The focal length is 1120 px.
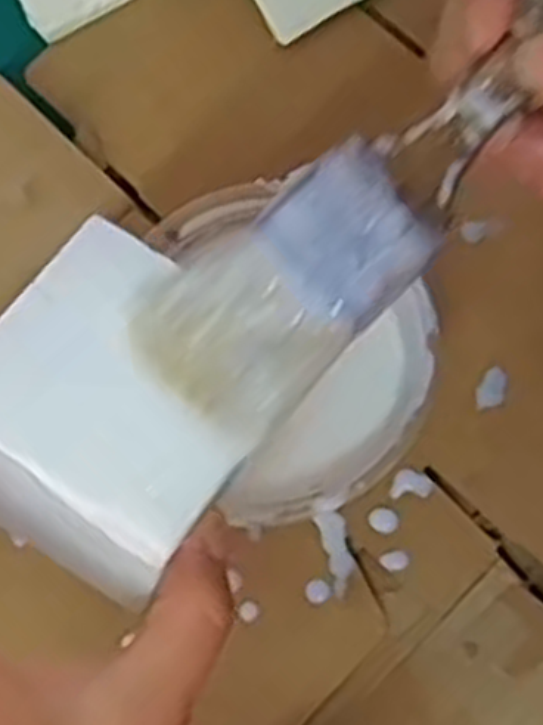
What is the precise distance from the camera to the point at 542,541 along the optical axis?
40.5 centimetres

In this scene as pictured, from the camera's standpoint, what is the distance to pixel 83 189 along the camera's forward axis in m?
0.454

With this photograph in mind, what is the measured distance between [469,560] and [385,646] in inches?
1.71

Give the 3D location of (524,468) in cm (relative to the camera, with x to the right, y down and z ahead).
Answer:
(9.4, 4.0, 41.1)

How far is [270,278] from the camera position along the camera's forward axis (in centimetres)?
26.9

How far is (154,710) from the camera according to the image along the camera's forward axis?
0.262 m

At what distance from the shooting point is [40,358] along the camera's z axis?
271 mm

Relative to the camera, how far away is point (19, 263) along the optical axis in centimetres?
45.8

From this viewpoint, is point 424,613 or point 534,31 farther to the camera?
point 424,613

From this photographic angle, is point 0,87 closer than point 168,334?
No

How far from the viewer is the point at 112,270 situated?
0.284m

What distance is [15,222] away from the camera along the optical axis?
453mm

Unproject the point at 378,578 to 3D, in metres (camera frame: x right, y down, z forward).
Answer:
(0.039, 0.079, 0.410)

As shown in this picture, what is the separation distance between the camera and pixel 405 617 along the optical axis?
1.327ft

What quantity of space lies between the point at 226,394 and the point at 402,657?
6.83 inches

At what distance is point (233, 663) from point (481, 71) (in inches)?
9.39

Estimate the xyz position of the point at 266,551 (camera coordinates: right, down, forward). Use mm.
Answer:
(-2, 70, 417)

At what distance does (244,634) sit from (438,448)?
100 mm

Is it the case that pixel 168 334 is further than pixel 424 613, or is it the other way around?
pixel 424 613

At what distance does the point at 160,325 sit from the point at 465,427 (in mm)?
184

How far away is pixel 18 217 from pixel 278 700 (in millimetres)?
212
